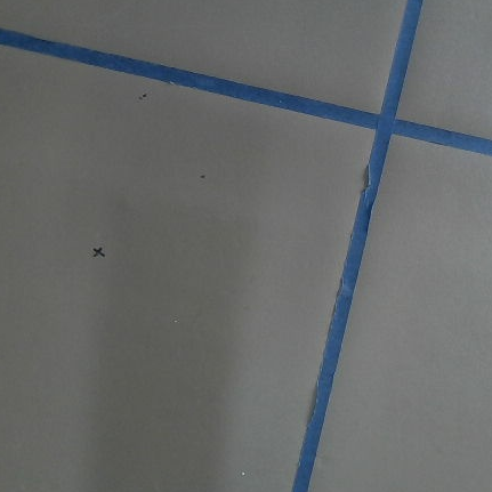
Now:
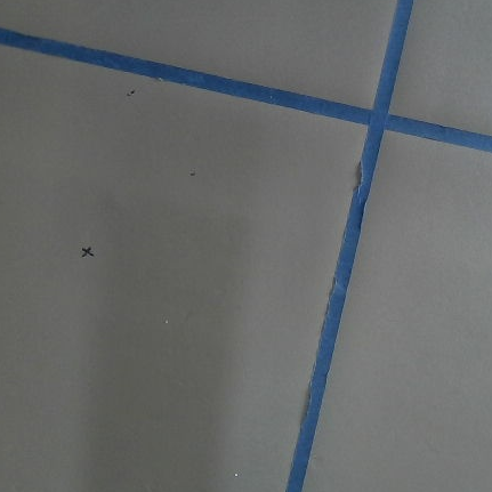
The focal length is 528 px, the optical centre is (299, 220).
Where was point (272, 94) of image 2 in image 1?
[281, 98]
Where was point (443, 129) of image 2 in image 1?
[449, 134]
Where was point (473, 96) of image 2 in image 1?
[478, 102]
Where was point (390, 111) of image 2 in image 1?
[398, 115]
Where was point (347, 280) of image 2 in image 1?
[354, 281]
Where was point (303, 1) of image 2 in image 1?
[312, 8]
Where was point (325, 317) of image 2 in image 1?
[332, 318]
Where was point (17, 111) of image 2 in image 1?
[31, 113]
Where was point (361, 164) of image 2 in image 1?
[368, 168]
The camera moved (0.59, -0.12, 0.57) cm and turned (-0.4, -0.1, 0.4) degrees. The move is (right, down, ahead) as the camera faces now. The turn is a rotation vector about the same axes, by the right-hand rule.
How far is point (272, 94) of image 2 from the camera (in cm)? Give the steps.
In image 1: (281, 98)
Lens distortion: small
With the camera's turn undone = (281, 98) rotated by (0.4, 0.1, -0.4) degrees = (281, 94)
Shift in x = 281 - 272 = 9 px, too small to triangulate
Depth ≈ 34.3 cm
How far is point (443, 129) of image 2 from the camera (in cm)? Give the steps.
In image 1: (449, 134)
Lens distortion: small
With the camera's turn undone = (449, 134) rotated by (0.4, 0.1, -0.4) degrees = (450, 129)
Shift in x = 450 - 443 = 7 px, too small to triangulate
Depth ≈ 34.6 cm
